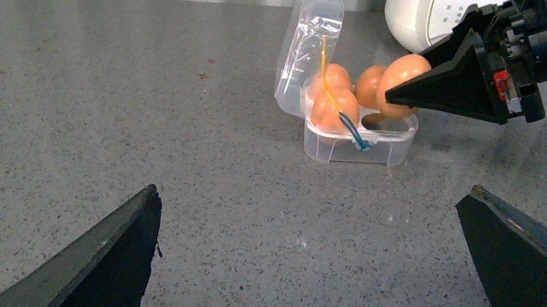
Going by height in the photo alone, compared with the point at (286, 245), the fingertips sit higher.
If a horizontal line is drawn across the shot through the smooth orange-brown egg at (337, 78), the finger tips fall below it.
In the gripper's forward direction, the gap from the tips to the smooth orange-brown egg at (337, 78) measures 24.1 cm.
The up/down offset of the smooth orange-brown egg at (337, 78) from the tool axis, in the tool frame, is 6.8 cm down.
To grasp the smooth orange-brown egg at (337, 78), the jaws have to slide right.
